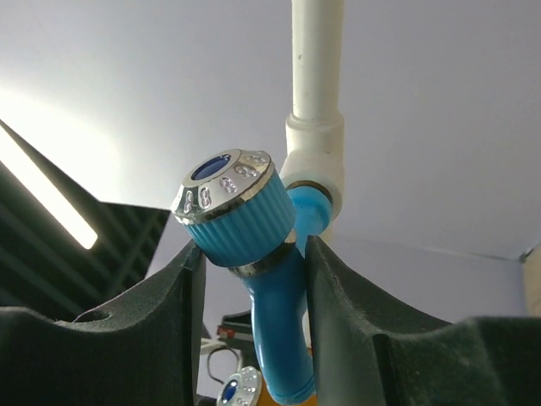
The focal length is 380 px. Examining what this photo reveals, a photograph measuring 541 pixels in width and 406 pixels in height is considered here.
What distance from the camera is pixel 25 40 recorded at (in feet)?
2.243

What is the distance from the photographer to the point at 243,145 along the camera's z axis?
2.557ft

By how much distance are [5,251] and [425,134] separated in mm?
2065

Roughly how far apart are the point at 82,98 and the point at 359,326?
2.824ft

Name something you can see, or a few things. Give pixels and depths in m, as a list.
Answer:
- white fitting (314, 151): 0.205 m
- silver knob (221, 181): 0.113 m

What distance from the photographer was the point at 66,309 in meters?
2.262

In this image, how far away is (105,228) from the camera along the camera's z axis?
253.9 cm

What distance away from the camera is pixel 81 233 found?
2.116 metres

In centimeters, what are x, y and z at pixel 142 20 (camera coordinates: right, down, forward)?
(-20.3, -29.0, 58.9)

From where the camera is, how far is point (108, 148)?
35.98 inches

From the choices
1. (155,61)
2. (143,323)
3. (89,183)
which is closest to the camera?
(143,323)

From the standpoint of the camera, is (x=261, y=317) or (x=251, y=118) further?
(x=251, y=118)

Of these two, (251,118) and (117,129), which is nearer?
(251,118)

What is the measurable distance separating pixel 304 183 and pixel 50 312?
2455 mm

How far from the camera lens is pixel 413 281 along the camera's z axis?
88.0 cm

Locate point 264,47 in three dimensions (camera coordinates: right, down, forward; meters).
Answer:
(-0.009, -0.240, 0.580)

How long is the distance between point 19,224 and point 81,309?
0.731m

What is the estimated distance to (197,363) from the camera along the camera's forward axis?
0.395 feet
